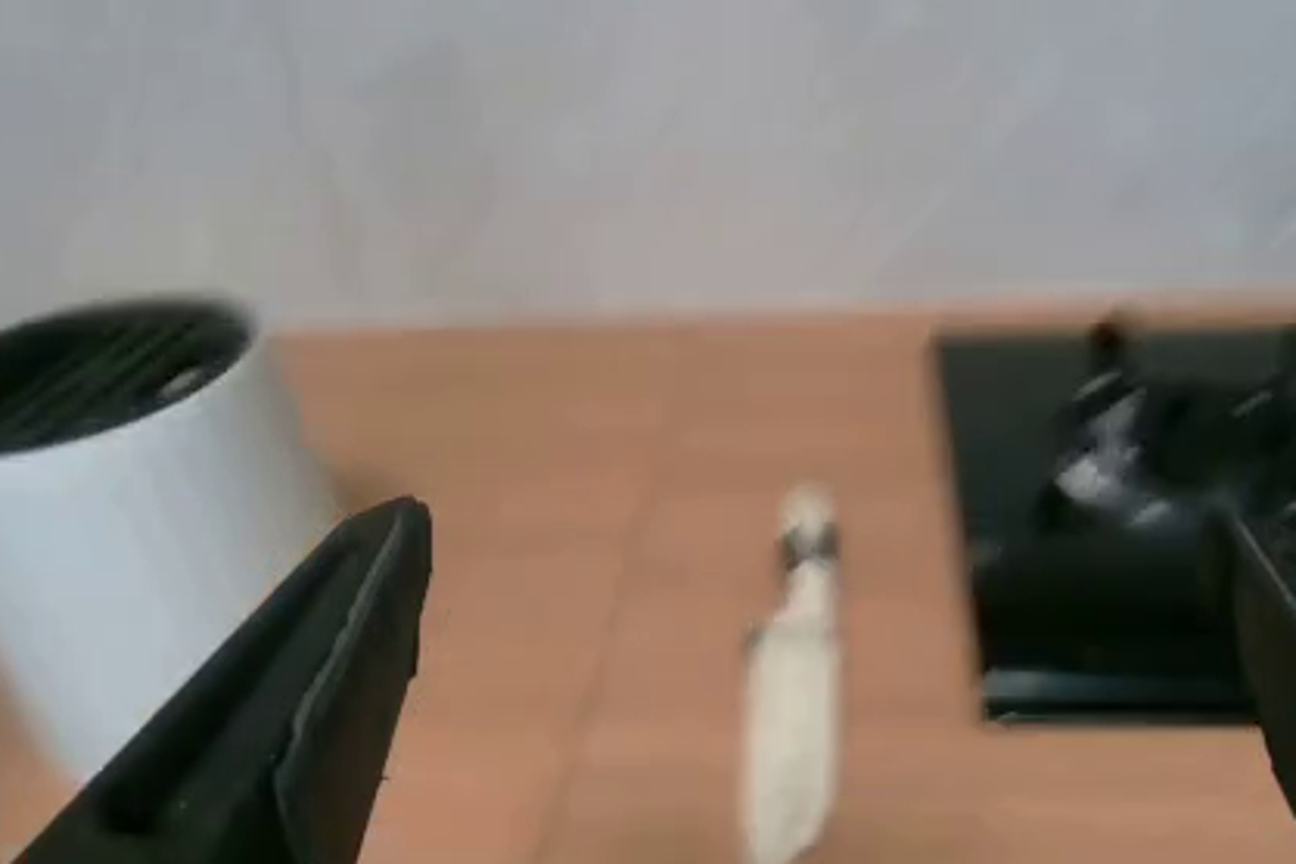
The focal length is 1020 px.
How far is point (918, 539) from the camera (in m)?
0.576
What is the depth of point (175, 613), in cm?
40.6
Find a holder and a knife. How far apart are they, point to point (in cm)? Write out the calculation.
Holder: pixel (113, 514), depth: about 37.4 cm
Knife: pixel (790, 685), depth: about 47.9 cm
Offset in the image plane: about 26.7 cm
Depth offset = 47.9 - 37.4 = 10.5 cm
Straight-line distance = sqrt(offset in the image plane^2 + depth offset^2) = sqrt(26.7^2 + 10.5^2) = 28.7 cm
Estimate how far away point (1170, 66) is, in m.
0.774
